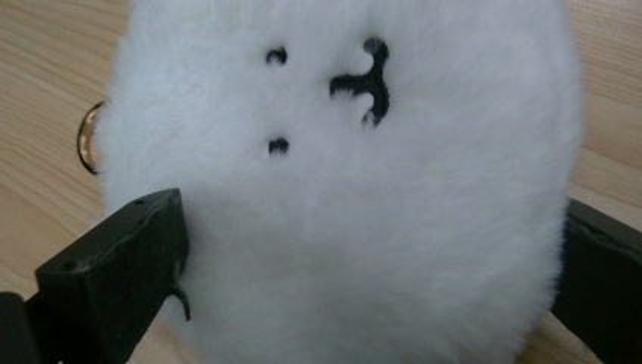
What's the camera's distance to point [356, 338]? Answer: 3.2 inches
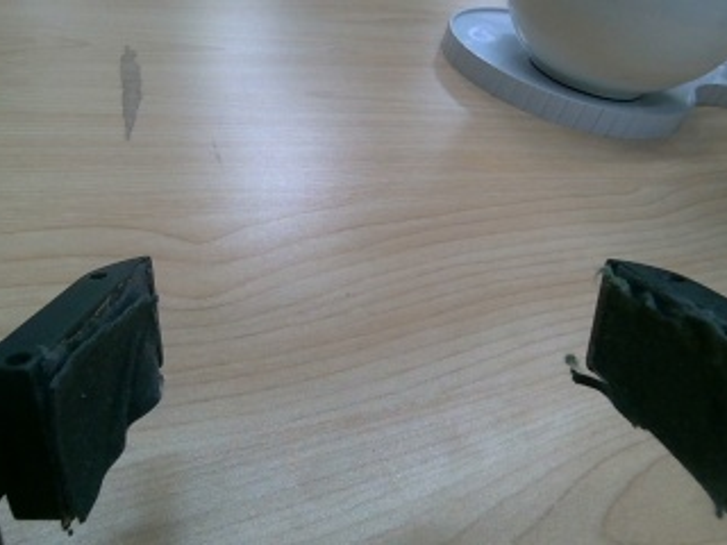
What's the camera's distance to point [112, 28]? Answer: 10.3 inches
